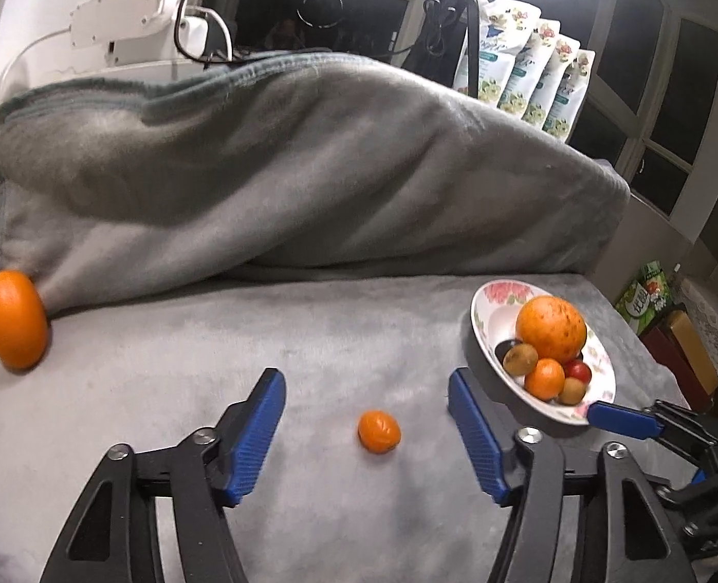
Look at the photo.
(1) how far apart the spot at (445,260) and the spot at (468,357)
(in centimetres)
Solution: about 12.8 cm
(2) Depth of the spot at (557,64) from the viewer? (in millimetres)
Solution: about 365 mm
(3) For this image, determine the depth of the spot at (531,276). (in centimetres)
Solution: about 40.7 cm
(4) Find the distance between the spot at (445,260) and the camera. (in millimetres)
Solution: about 351 mm
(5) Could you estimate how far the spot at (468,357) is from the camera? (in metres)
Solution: about 0.264 m
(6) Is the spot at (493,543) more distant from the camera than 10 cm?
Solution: yes
